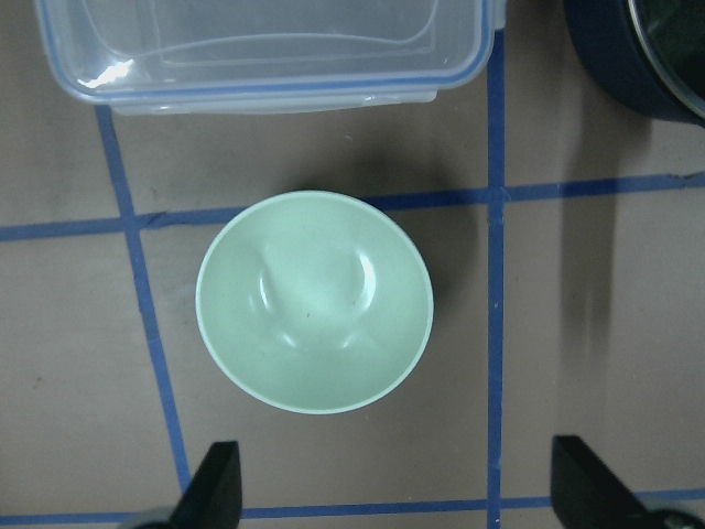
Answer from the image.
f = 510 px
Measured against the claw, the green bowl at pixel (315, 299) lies left.
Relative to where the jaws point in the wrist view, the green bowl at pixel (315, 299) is 14 millimetres up.
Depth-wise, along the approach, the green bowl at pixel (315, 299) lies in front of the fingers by 186 millimetres.
